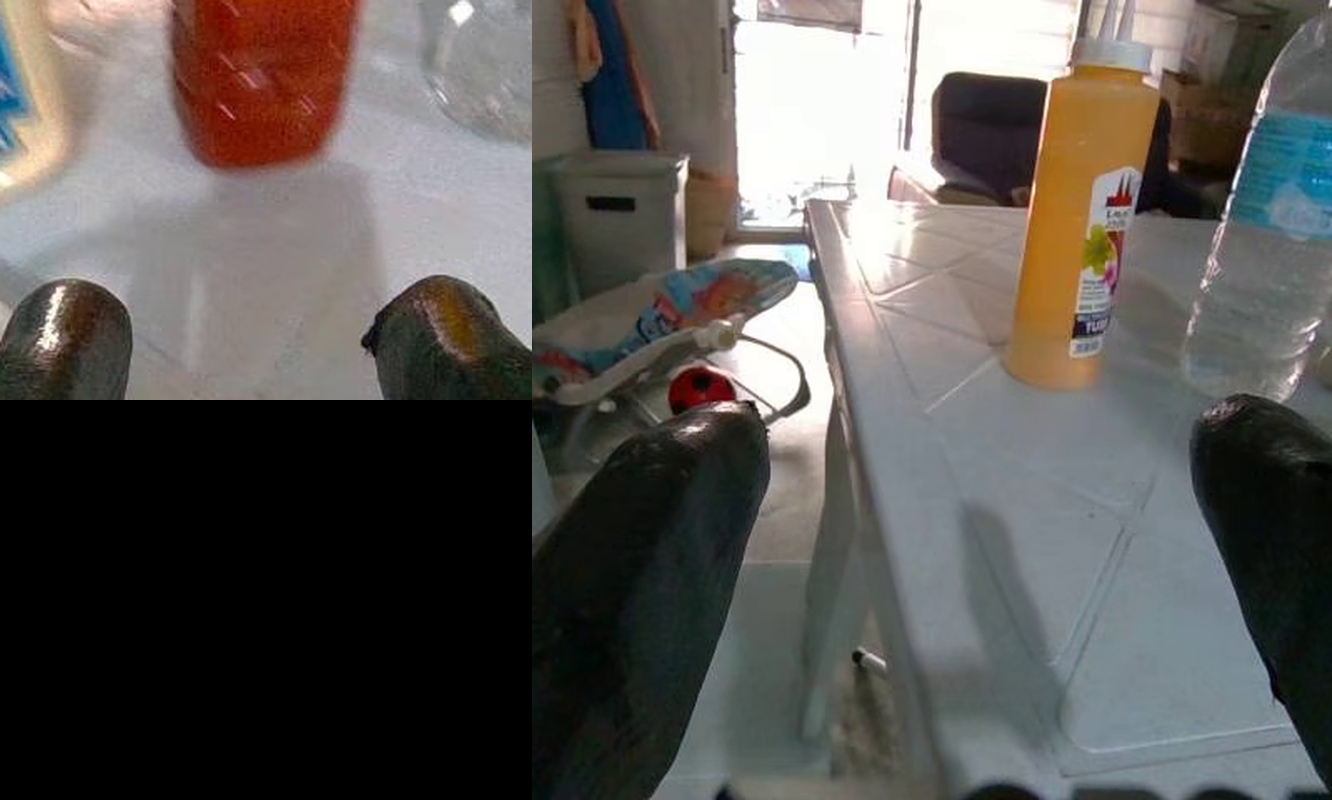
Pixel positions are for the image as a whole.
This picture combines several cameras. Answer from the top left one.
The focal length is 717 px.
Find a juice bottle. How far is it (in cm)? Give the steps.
Position in the image: (270, 16)
Edges: (169, 16), (358, 16)
Apparent size = 358 − 169 = 189 px
True size ≈ 5.7 cm
Distance = focal length × true size ÷ apparent size = 717 × 5.7 ÷ 189 = 21.6 cm
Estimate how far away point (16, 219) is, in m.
0.213
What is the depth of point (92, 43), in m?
0.283
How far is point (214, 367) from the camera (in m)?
0.174
